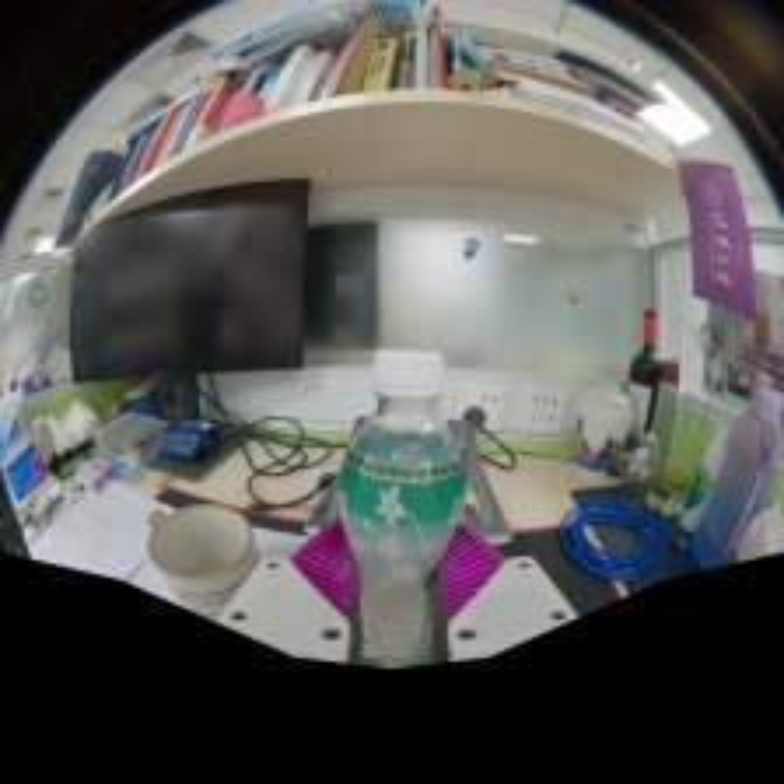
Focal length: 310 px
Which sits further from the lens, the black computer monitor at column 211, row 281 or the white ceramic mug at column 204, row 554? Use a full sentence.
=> Given the white ceramic mug at column 204, row 554 and the black computer monitor at column 211, row 281, the farther one from the lens is the black computer monitor.
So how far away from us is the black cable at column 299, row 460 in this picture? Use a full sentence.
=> The z-distance from the camera to the black cable at column 299, row 460 is 19.1 in.
